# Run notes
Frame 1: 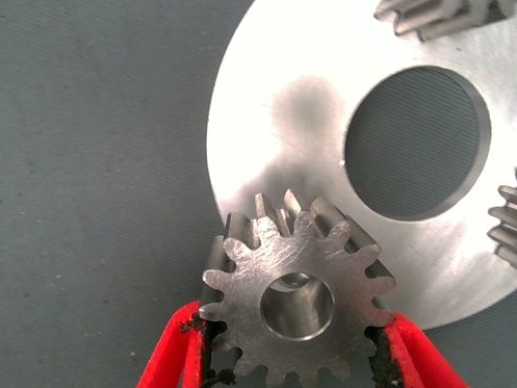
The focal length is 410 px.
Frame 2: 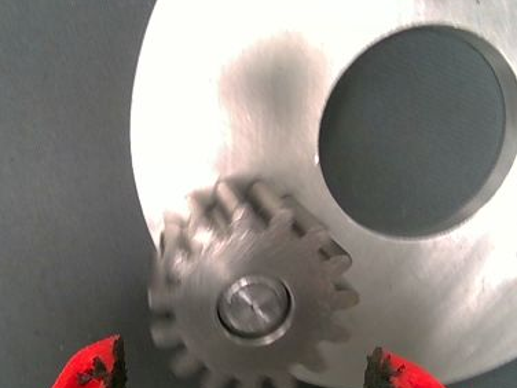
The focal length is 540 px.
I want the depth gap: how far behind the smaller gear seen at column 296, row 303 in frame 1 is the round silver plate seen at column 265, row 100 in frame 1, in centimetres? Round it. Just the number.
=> 4
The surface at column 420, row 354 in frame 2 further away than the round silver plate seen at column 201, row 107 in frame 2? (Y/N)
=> Y
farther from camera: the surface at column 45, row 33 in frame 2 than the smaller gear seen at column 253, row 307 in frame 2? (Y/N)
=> Y
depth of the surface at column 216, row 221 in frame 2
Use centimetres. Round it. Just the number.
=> 11
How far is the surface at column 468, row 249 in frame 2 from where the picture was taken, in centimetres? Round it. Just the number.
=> 15
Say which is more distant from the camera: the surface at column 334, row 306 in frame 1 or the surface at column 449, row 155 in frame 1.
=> surface at column 449, row 155 in frame 1
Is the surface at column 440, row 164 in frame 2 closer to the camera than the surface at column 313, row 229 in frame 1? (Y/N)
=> N
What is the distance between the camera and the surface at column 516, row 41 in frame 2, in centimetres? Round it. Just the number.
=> 14
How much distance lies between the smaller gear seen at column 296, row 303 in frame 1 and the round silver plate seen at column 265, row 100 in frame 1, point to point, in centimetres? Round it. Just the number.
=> 7
